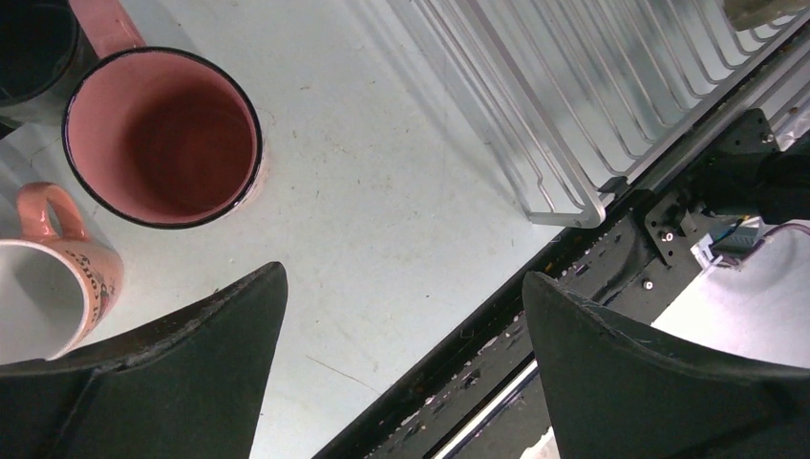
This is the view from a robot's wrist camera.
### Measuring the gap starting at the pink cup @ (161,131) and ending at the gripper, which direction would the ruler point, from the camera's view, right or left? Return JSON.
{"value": "right"}

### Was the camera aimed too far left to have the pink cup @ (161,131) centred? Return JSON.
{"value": "no"}

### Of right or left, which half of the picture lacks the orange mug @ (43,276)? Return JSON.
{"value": "right"}

